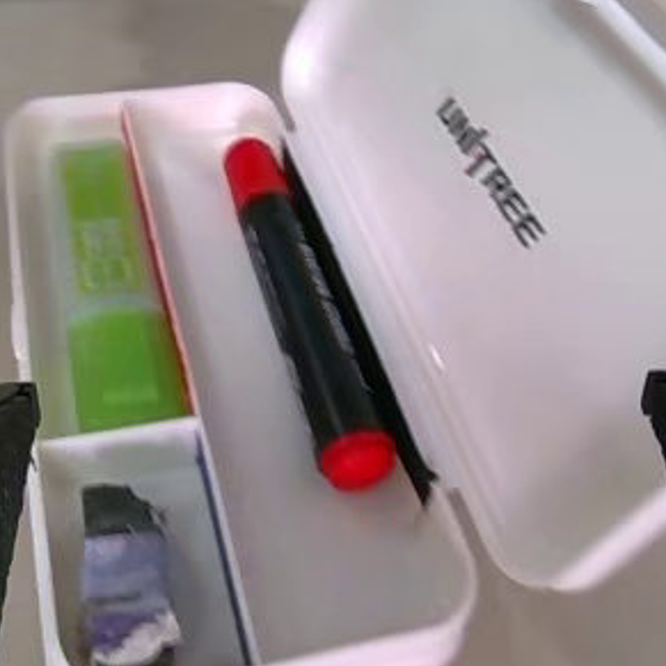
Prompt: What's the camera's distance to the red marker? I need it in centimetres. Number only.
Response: 20.2

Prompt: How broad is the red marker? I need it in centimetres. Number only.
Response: 1.7

